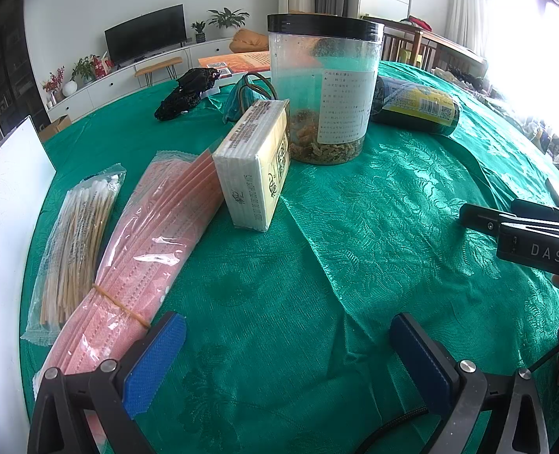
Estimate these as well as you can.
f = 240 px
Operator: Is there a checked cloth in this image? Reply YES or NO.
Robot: NO.
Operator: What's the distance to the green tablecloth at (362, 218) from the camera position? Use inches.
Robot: Roughly 5.8 inches.
